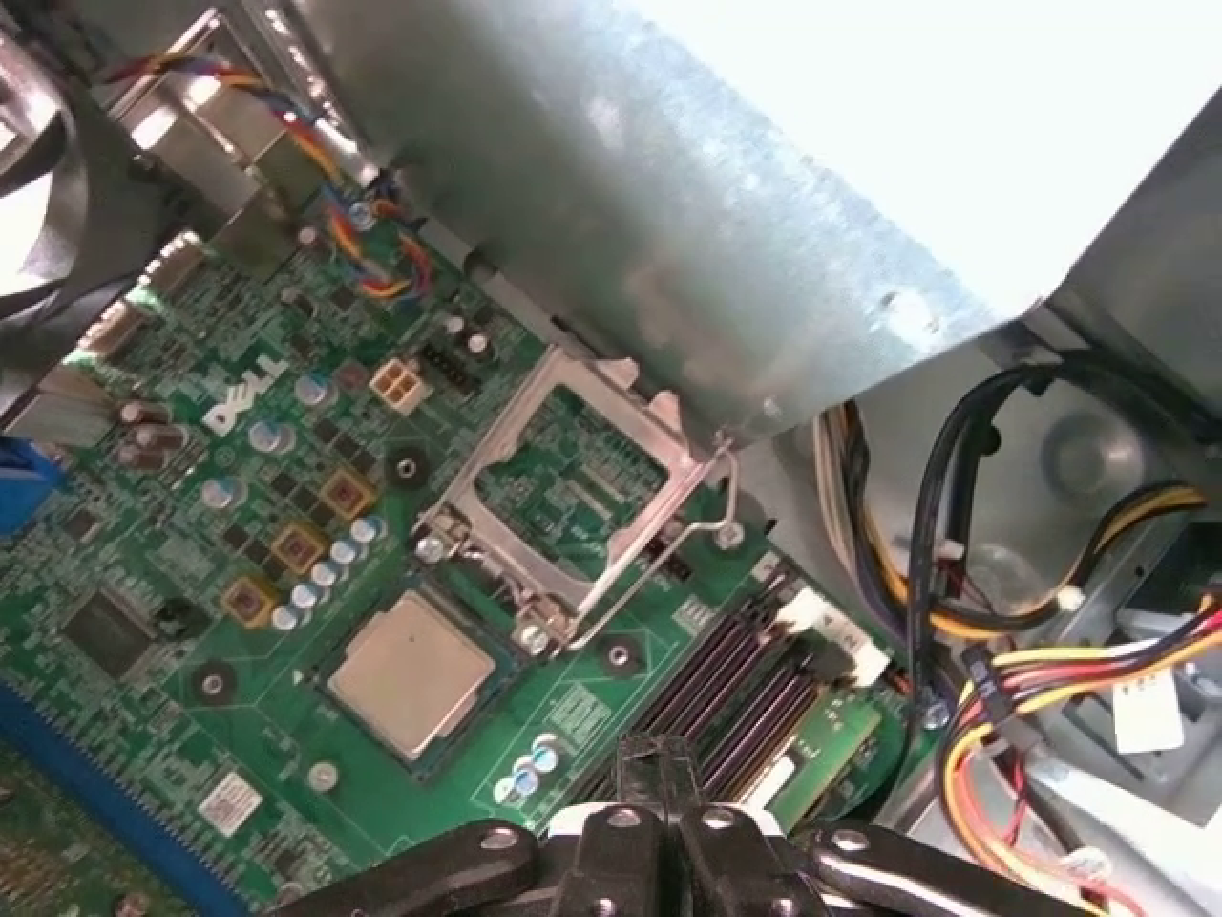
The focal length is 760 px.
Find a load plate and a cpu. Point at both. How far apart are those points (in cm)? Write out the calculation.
Load plate: at (556, 480), depth ~ 20.6 cm
Cpu: at (411, 673), depth ~ 19.3 cm
Offset across the image ~ 6.1 cm
Depth offset = 20.6 - 19.3 = 1.3 cm
Total distance = sqrt(offset across the image**2 + depth offset**2) = sqrt(6.1**2 + 1.3**2) = 6.2 cm
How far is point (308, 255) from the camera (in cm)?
20.7
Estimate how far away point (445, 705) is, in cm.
19.3
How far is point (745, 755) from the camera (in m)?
0.194
